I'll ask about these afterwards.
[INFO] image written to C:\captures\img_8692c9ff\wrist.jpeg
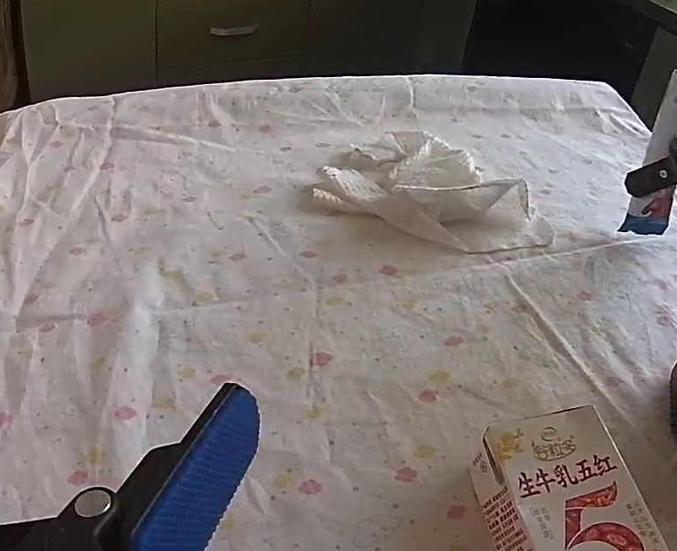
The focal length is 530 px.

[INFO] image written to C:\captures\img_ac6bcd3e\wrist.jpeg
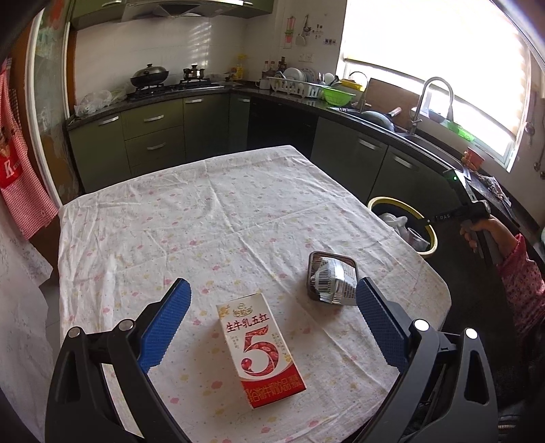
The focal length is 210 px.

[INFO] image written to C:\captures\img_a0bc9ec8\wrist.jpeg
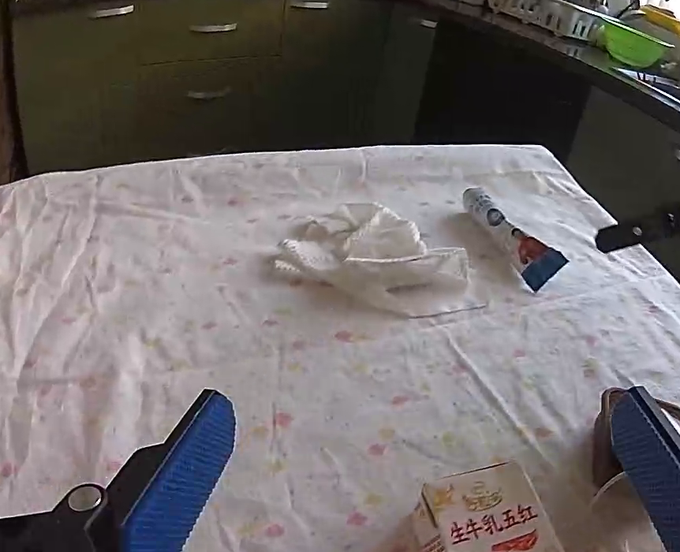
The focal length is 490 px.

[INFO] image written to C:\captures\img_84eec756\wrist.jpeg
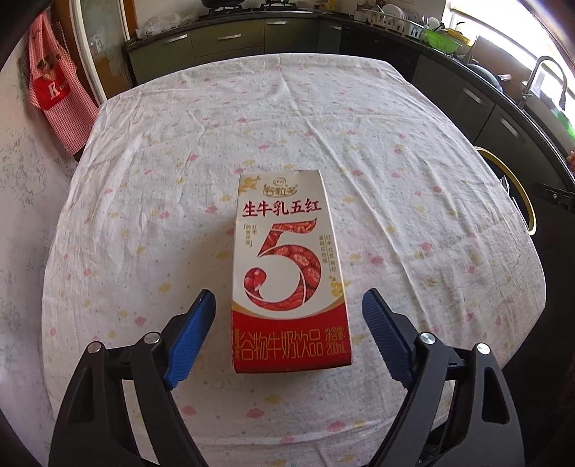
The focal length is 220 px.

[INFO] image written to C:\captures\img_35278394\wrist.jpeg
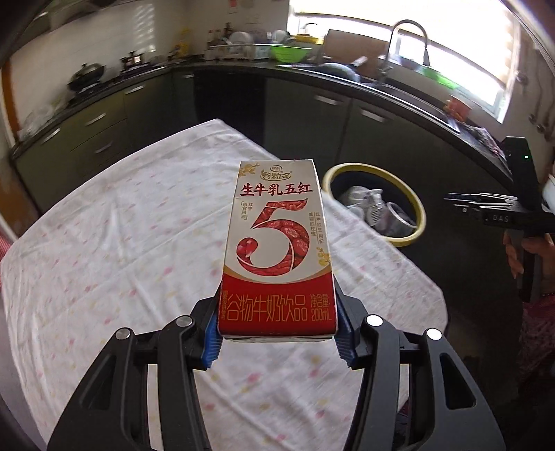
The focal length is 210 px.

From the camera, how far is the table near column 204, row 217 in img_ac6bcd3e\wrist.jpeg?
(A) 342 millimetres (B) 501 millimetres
(A) 342 millimetres

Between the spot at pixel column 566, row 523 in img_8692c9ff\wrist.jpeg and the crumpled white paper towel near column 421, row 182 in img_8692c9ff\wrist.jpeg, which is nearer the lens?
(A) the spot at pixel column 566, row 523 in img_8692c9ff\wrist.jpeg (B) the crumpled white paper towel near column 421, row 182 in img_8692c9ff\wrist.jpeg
(A) the spot at pixel column 566, row 523 in img_8692c9ff\wrist.jpeg

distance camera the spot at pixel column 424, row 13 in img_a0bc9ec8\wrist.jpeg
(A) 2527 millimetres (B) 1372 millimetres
(B) 1372 millimetres

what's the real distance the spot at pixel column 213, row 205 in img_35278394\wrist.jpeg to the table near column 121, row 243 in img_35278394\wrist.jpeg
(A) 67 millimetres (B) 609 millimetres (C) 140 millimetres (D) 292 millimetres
(C) 140 millimetres

